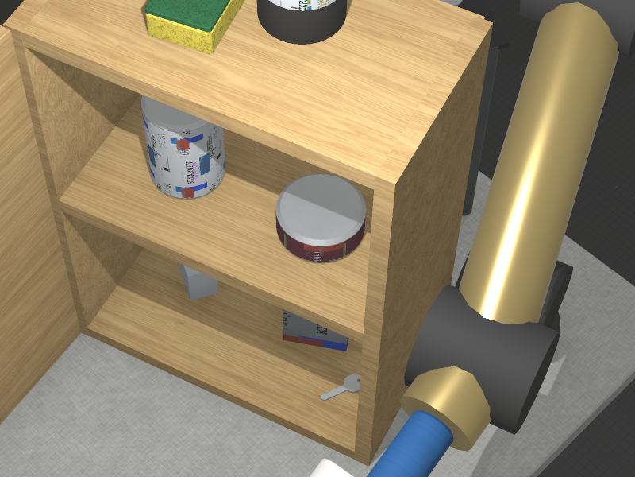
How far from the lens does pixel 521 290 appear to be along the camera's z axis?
1.172 meters

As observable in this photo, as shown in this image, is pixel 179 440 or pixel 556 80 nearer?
pixel 556 80

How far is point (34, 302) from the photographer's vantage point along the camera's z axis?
4.797ft

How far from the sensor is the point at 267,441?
4.988 ft

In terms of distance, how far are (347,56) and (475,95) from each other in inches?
5.44

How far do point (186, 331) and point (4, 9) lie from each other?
4.894 feet

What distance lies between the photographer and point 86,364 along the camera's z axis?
1.572 m

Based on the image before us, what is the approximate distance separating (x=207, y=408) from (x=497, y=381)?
1.566 feet

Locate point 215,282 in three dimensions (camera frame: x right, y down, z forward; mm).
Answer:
(-114, 49, 1589)

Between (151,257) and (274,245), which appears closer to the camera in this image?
(274,245)

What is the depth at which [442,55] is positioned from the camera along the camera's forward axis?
1.186m

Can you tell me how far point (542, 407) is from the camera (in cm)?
154.8

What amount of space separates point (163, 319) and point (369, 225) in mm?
323

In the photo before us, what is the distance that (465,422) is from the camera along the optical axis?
3.766 ft

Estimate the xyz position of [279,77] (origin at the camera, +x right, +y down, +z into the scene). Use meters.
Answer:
(-0.032, -0.132, 1.170)

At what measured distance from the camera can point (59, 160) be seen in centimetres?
135.5

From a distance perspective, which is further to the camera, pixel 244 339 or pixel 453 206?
pixel 244 339
